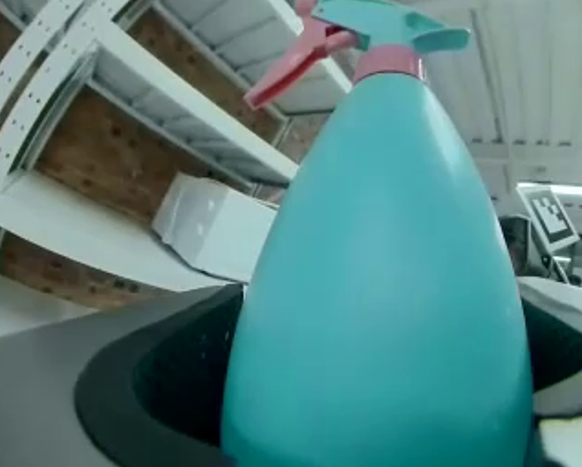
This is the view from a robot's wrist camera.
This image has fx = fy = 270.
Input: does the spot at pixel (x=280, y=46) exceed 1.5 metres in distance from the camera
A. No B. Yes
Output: A
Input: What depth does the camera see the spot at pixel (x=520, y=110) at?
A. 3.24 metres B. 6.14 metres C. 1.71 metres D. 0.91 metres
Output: C
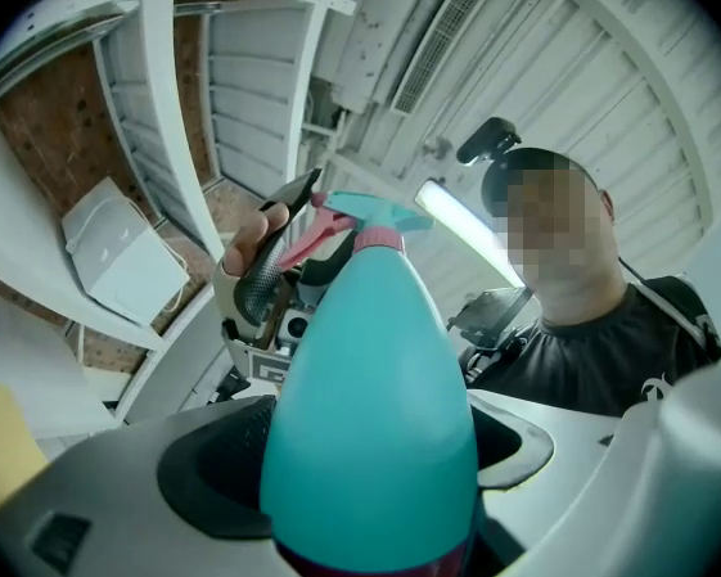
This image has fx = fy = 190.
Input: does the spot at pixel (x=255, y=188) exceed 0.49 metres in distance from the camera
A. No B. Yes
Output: B
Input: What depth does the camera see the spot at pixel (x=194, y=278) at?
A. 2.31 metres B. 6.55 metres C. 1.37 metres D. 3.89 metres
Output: C
